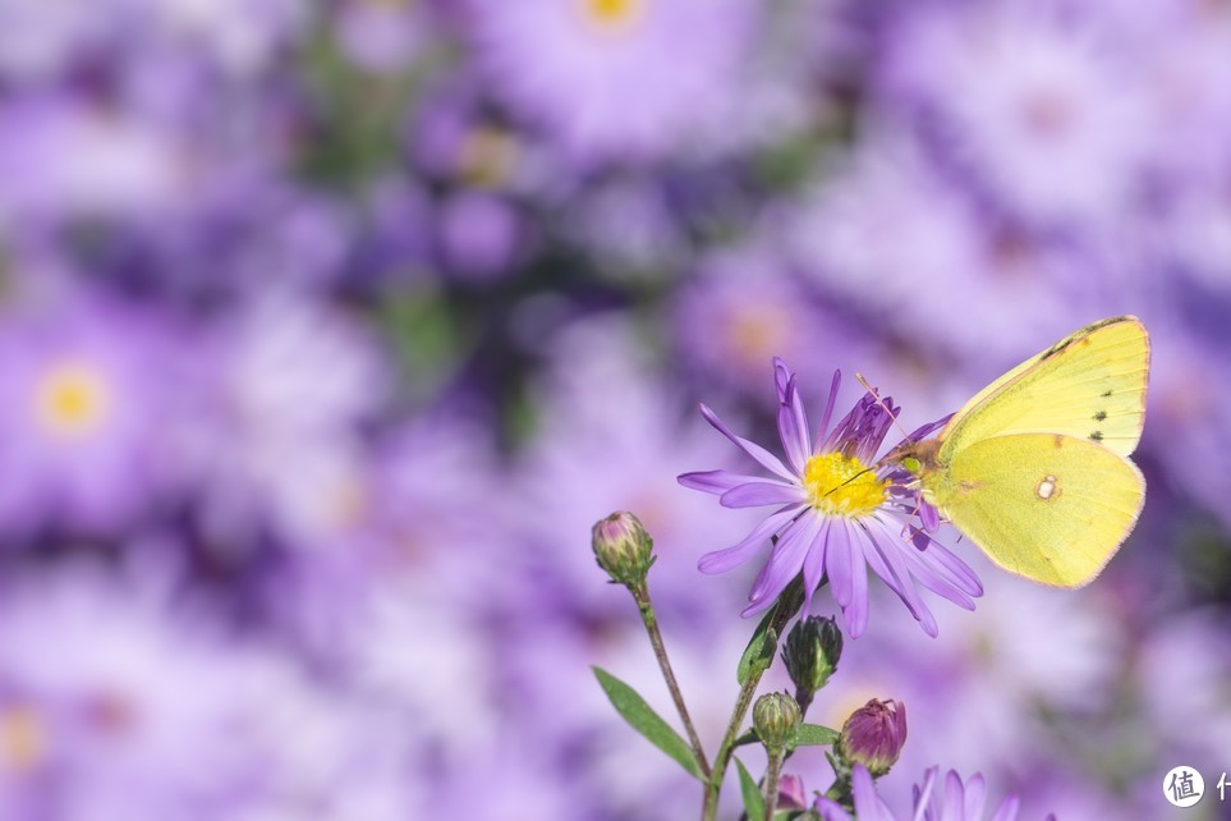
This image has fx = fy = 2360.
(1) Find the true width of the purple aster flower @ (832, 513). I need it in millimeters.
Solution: around 32 millimeters
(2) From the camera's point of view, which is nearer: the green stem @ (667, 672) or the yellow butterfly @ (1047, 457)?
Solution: the green stem
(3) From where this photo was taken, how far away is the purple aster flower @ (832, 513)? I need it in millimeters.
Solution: around 225 millimeters
